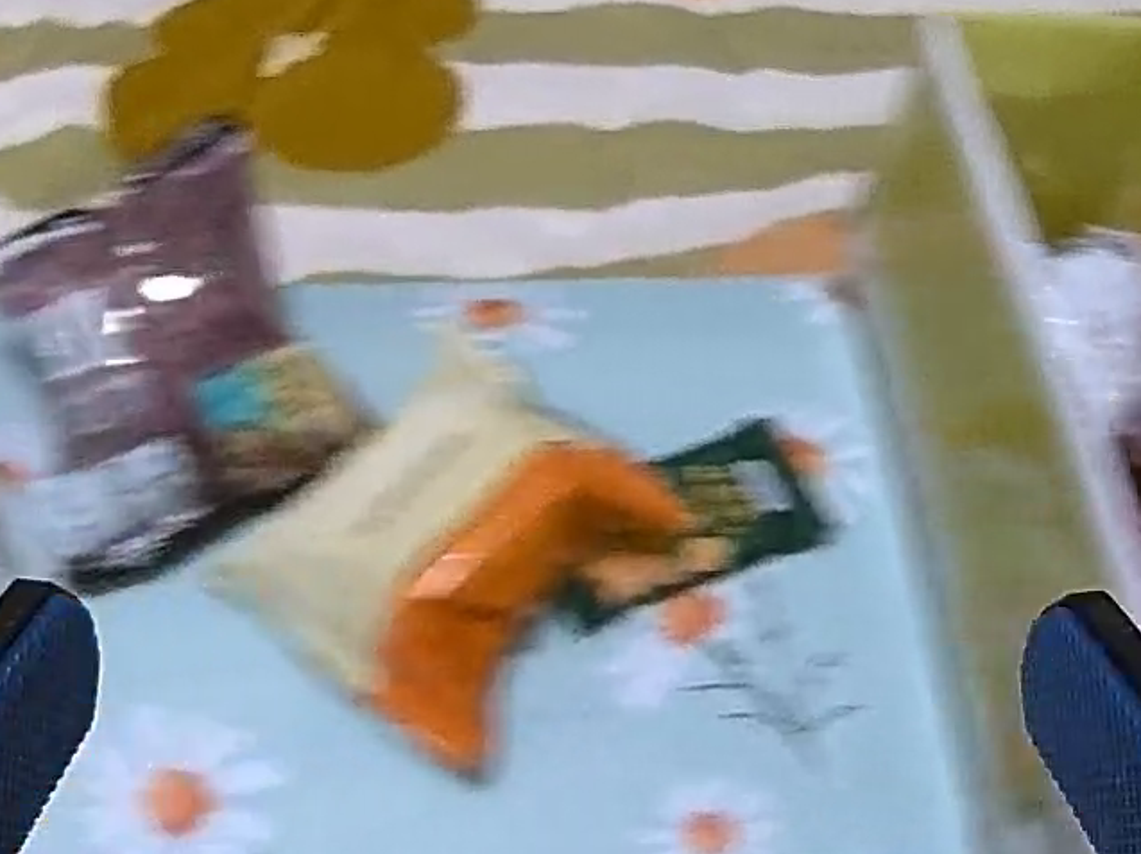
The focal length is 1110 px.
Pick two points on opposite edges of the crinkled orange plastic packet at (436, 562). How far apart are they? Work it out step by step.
Real size ≈ 10.3 cm
Endpoints: (335, 679), (560, 421)
Size in the image = sqrt((560 - 335)^2 + (679 - 421)^2) = 342 px
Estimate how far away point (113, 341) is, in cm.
32.2
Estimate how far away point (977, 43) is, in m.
0.364
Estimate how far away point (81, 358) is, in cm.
31.8
